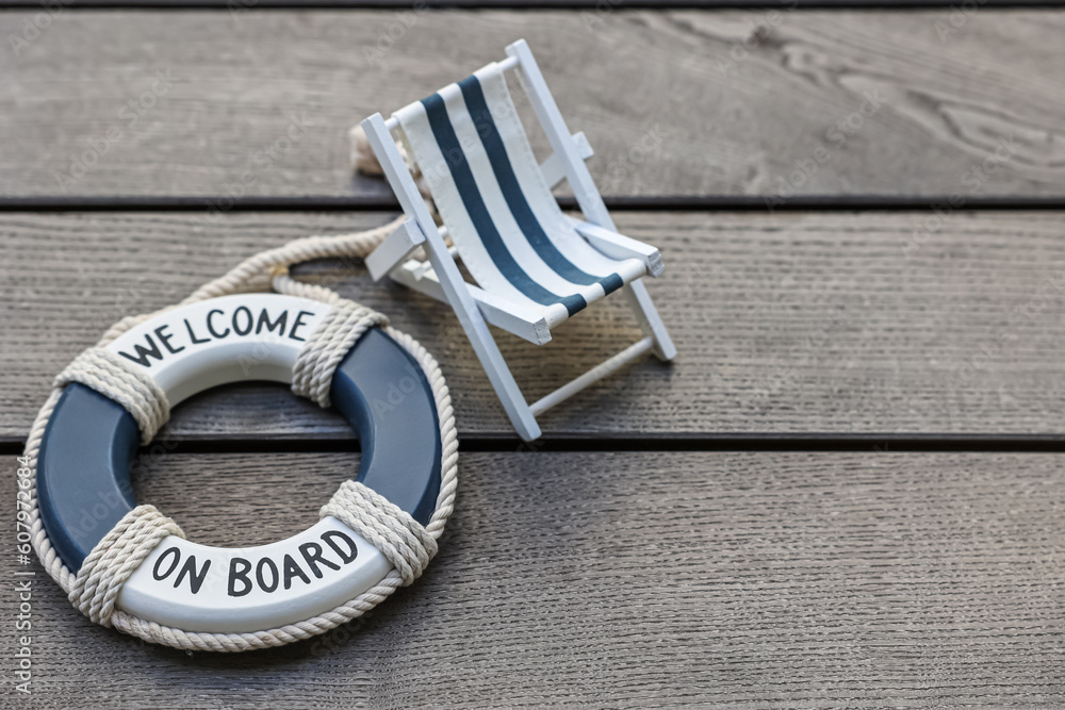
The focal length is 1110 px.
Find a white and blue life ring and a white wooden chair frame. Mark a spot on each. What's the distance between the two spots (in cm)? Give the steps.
White and blue life ring: pixel (241, 572), depth: about 32.8 cm
White wooden chair frame: pixel (487, 301), depth: about 35.6 cm
Offset in the image plane: about 10.8 cm
Depth offset = 35.6 - 32.8 = 2.8 cm
Straight-line distance = sqrt(offset in the image plane^2 + depth offset^2) = sqrt(10.8^2 + 2.8^2) = 11.2 cm
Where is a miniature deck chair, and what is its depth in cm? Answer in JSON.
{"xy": [506, 225], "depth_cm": 38.5}
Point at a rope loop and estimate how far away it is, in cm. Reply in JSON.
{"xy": [118, 561], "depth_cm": 32.6}
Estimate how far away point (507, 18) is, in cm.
49.1
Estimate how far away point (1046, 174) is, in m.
0.45
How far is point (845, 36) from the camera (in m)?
0.49
